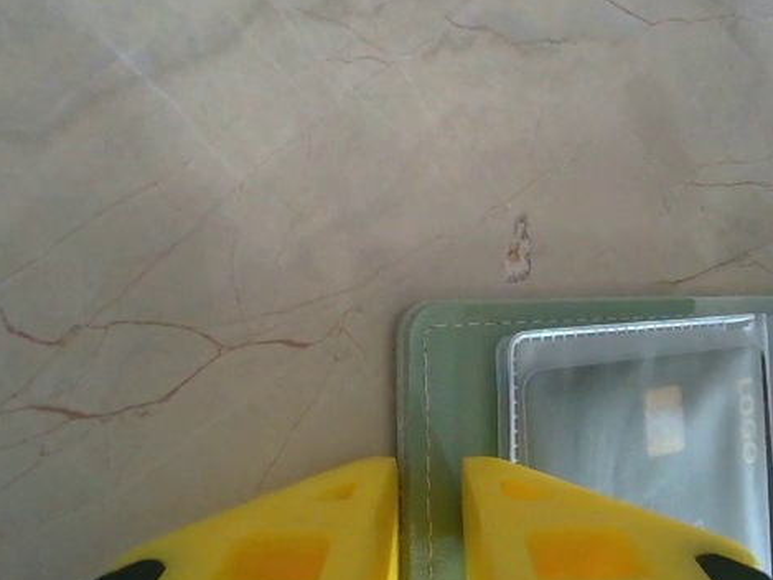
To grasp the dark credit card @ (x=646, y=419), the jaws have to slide right.
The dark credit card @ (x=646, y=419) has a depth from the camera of 108 mm.
